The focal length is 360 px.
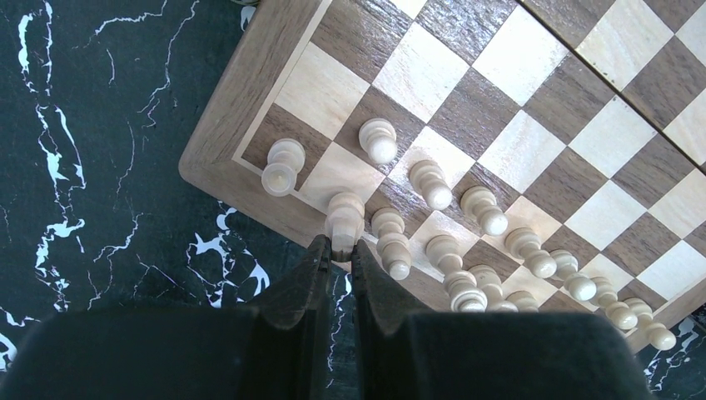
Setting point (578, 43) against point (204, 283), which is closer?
point (578, 43)

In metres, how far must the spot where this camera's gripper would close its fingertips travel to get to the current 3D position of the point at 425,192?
0.042

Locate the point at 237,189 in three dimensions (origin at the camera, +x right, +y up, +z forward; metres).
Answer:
(-0.052, 0.007, 0.171)

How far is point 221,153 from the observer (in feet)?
0.536

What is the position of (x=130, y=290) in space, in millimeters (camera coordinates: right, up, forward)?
(-136, -54, 224)

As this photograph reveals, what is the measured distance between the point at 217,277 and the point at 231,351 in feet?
0.674

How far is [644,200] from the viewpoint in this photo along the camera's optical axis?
7.04 inches

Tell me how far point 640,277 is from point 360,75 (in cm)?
19.2

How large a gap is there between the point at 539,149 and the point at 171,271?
0.214 m

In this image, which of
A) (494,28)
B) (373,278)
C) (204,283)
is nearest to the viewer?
(373,278)

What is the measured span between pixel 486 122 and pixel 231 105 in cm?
11.3

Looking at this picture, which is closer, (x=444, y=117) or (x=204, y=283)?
(x=444, y=117)

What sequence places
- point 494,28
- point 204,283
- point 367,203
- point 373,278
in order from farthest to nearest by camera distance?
point 204,283 > point 367,203 > point 494,28 > point 373,278

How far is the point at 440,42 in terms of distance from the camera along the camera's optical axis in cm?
14.6

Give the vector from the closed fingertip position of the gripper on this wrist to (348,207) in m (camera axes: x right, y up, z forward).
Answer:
(0.003, 0.016, 0.013)

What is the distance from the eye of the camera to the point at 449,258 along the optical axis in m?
0.172

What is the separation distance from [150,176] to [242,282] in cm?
8.2

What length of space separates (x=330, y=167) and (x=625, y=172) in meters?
0.143

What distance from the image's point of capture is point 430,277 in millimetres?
196

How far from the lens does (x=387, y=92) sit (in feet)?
0.505

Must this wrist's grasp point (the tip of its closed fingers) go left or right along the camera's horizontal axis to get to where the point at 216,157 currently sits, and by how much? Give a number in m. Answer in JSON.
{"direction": "left", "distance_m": 0.057}

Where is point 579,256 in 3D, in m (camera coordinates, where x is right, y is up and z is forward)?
(0.125, -0.028, 0.192)

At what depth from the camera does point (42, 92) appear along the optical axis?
0.174 m

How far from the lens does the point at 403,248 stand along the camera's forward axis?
0.150 meters

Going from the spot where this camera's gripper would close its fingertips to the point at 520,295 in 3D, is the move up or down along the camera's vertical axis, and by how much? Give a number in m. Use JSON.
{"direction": "down", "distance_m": 0.033}

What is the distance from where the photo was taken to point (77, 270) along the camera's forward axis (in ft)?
0.711
